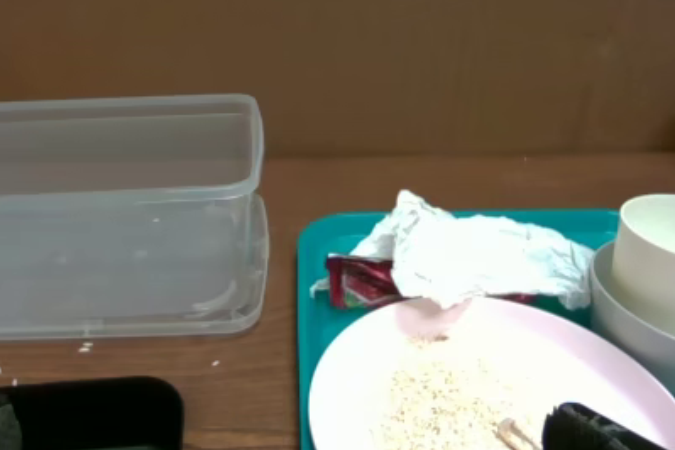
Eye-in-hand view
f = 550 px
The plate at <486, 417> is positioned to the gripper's right.
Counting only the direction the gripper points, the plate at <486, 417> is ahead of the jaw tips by 14 centimeters.
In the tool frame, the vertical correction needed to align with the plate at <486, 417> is 14 centimeters down.
